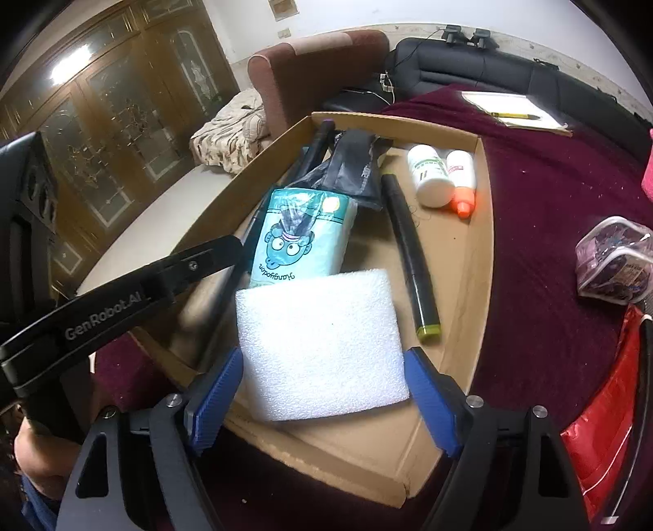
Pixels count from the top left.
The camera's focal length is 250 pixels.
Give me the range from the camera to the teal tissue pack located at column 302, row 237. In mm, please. 142 mm from the camera.
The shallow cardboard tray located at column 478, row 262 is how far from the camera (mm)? It's 131 mm away.
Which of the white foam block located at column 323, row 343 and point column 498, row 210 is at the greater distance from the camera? The more distant is point column 498, row 210.
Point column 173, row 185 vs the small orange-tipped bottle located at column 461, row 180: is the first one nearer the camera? No.
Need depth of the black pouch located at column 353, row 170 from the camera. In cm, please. Depth: 16 cm.
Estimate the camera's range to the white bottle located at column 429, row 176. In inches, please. Approximately 6 in.
